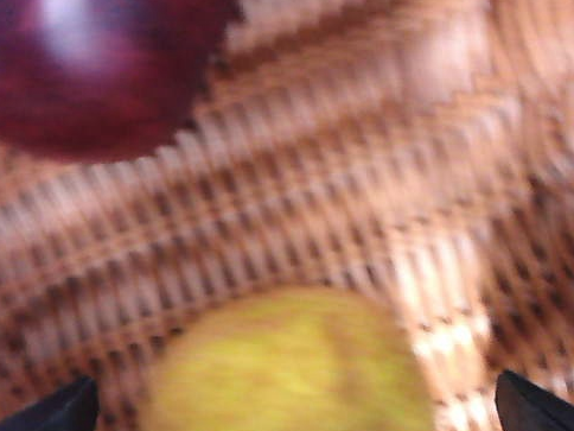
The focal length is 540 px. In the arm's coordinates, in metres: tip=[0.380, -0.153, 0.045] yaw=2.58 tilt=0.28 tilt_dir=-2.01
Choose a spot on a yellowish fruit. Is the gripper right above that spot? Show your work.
Yellowish fruit: at (297, 419)
Where the gripper would land: (303, 388)
Error right in the image: about 0.000 m
Error up in the image: about 0.007 m (measured parallel to the ground, though from here the point appears below the landing spot)
Image right, in the arm's axes = (cos(yaw), sin(yaw)) = (cos(2.58), sin(2.58)) = (-0.846, 0.533)
Image up, in the arm's axes = (-sin(yaw), cos(yaw)) = (-0.533, -0.846)
Move = error right * image right + error up * image up = 0.000 * (-0.846, 0.533) + 0.007 * (-0.533, -0.846) = (-0.004, -0.006) m
New position = tip + move = (0.380, -0.153) + (-0.004, -0.006) = (0.376, -0.159) m
Length of the move = sqrt((-0.004)^2 + (-0.006)^2) = 0.007 m
Lined up (within 0.02 m)? 0.007 < 0.02, so yes
